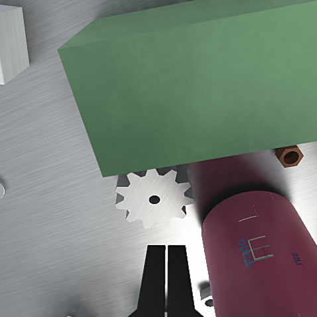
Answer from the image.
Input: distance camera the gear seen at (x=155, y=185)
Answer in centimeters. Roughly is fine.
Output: 17 centimeters.
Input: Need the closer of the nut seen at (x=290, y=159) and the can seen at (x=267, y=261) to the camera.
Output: The can.
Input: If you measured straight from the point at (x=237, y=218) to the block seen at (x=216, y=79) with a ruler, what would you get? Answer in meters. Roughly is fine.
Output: 0.10 meters.
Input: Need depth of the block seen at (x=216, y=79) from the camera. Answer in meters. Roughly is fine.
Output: 0.09 meters.
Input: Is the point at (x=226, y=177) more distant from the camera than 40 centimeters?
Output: No.
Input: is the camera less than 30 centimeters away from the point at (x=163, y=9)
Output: Yes.
